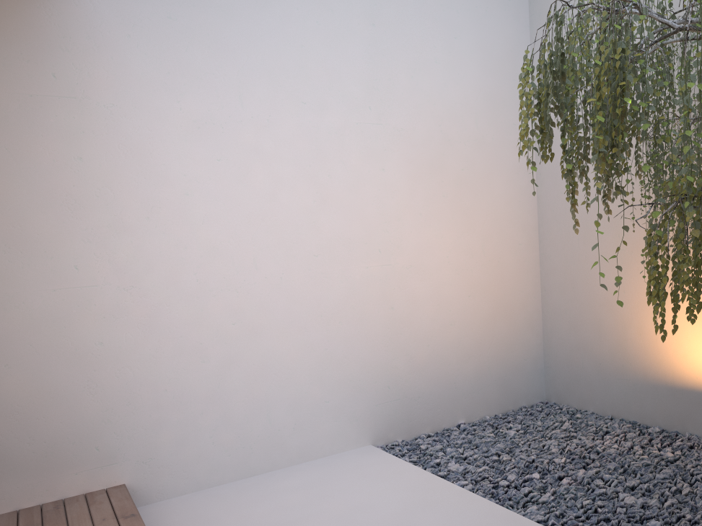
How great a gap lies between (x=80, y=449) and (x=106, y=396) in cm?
27

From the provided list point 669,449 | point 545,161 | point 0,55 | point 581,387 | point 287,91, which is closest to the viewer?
point 545,161

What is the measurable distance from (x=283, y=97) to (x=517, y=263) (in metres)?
1.93

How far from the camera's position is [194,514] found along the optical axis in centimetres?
315

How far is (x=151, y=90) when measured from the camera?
346 centimetres

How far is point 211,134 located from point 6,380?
148cm

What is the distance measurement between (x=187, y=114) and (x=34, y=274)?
1.03m

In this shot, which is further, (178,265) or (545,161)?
(178,265)

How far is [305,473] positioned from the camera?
3501 mm

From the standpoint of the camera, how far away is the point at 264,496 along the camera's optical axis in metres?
3.25

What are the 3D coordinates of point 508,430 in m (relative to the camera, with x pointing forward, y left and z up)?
(3.83, -1.02, -1.10)

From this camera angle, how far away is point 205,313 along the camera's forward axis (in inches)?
139

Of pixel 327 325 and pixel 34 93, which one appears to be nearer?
pixel 34 93

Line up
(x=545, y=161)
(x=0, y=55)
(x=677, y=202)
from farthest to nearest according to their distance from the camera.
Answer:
(x=0, y=55)
(x=545, y=161)
(x=677, y=202)

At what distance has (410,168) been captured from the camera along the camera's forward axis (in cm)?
403

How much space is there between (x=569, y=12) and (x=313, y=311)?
2625 millimetres

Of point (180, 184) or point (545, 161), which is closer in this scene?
point (545, 161)

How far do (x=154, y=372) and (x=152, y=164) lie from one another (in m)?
1.05

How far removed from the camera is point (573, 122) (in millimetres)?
2239

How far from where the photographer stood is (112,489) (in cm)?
329

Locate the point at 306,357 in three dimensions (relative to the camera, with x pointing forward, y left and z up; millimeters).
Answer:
(3730, 239, -559)

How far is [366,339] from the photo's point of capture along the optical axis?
388 cm

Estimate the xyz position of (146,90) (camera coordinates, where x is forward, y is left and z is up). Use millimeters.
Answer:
(3456, 974, 840)
